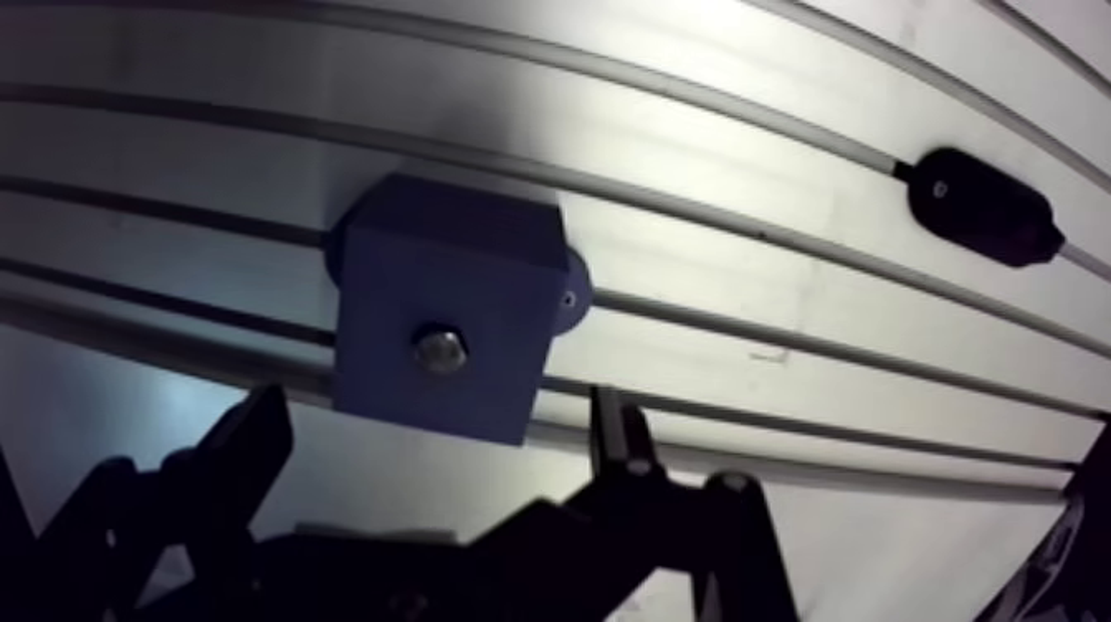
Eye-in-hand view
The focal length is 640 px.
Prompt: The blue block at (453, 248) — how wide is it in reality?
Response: 73 mm

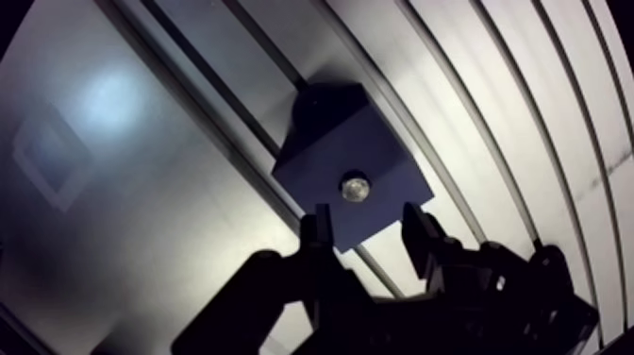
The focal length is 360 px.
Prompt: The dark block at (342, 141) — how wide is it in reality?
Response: 72 mm

